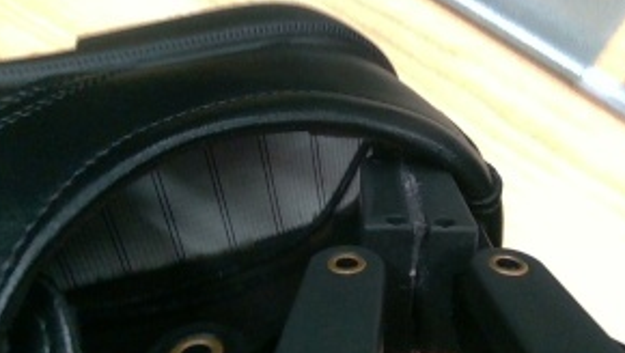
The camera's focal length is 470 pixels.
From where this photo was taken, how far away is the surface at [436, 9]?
roughly 0.240 m
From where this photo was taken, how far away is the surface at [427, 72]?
roughly 0.223 m
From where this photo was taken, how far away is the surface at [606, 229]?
roughly 0.190 m
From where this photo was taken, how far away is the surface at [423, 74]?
roughly 0.222 m
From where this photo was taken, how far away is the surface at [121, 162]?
roughly 0.082 m
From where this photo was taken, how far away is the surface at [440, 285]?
roughly 0.081 m
